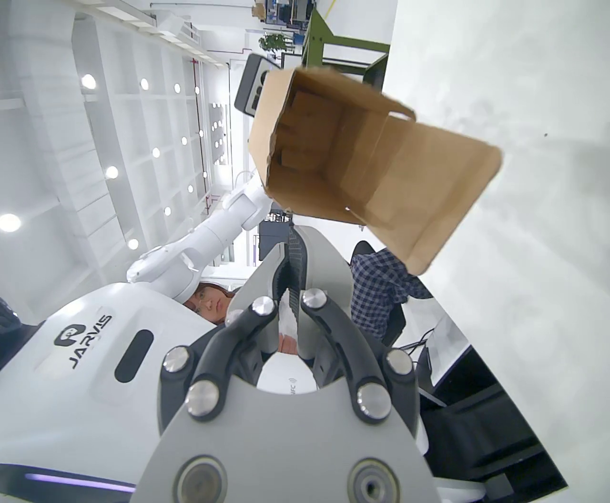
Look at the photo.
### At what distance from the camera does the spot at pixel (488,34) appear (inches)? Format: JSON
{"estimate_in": 10.2}

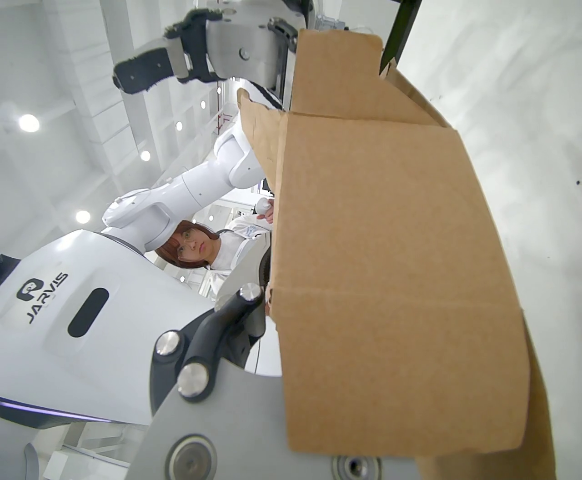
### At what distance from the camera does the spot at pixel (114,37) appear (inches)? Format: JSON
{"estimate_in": 138.0}

